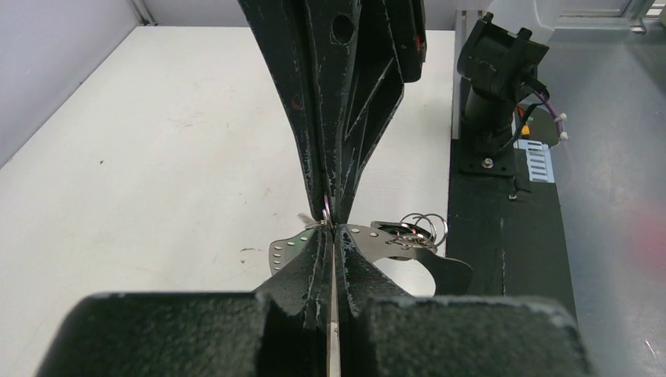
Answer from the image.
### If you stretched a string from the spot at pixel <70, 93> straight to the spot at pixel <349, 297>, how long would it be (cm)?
about 82.9 cm

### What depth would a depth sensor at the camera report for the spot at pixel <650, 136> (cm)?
about 44.6 cm

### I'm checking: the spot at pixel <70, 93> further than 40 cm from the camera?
yes

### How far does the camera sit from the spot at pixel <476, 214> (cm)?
about 40.7 cm

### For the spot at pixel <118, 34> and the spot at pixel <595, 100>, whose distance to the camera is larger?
the spot at pixel <118, 34>

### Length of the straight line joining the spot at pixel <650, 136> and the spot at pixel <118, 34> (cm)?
about 99.7 cm

